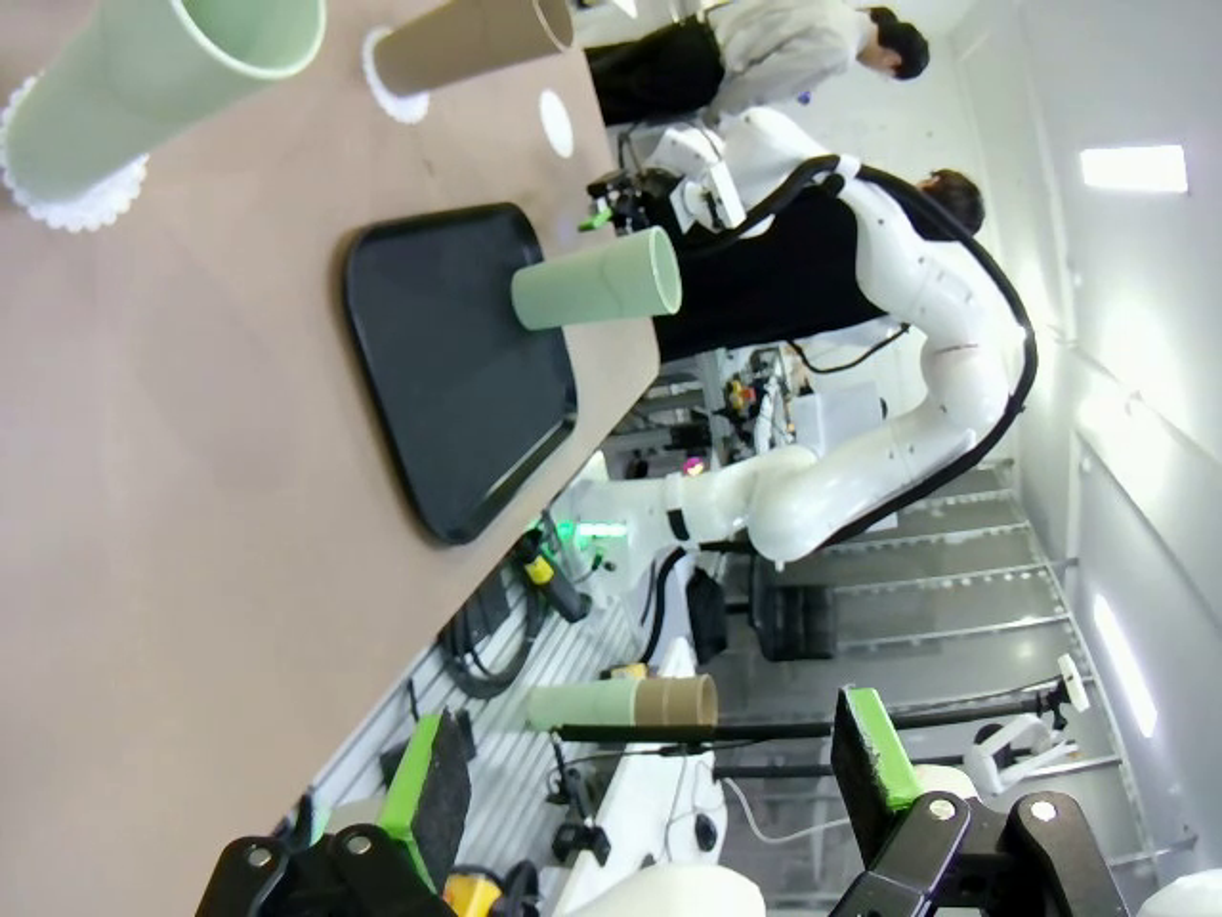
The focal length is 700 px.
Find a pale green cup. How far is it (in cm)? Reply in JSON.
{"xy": [625, 277], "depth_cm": 64.4}
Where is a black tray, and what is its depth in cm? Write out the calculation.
Position in the image: (472, 390)
Endpoints: (426, 215), (503, 507)
Apparent span = sqrt((503 - 426)^2 + (507 - 215)^2) = 302 px
True span ≈ 26.7 cm
Distance from the camera = focal length * true span / apparent span = 700 * 26.7 / 302 = 61.9 cm
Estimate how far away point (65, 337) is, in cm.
25.9
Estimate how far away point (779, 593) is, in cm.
331.7
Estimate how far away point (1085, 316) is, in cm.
319.9
